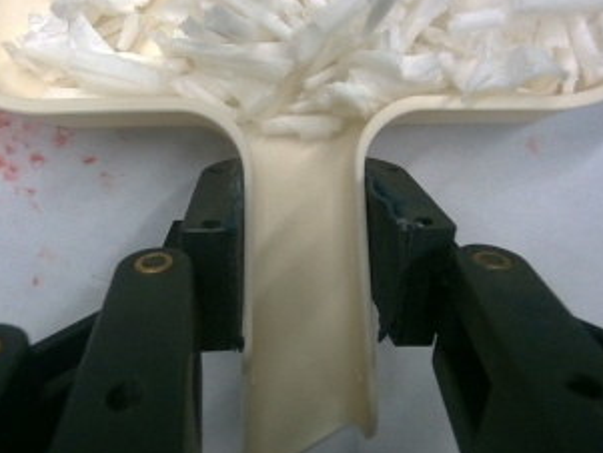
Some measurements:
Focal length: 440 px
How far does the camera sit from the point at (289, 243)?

4.0 inches

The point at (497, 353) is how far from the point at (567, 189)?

3.0 inches

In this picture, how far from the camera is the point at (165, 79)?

3.8 inches

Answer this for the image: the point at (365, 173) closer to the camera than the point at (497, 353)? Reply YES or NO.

NO

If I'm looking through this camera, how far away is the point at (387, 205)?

3.2 inches

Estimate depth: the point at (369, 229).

3.6 inches

